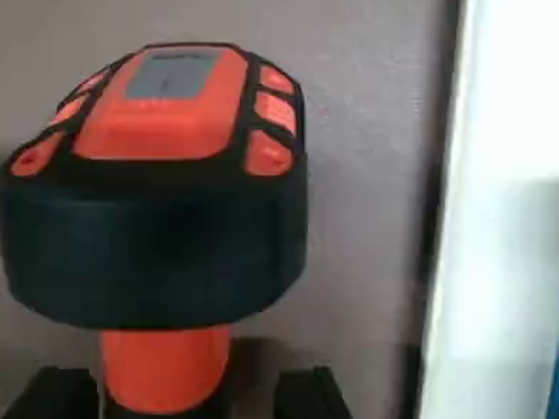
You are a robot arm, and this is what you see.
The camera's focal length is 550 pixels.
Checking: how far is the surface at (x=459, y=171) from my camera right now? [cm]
19.1 cm
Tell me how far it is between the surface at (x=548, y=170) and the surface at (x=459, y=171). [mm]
29 mm
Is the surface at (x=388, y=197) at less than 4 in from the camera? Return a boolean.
false
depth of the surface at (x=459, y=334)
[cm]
19.6 cm
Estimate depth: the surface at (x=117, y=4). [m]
0.182 m
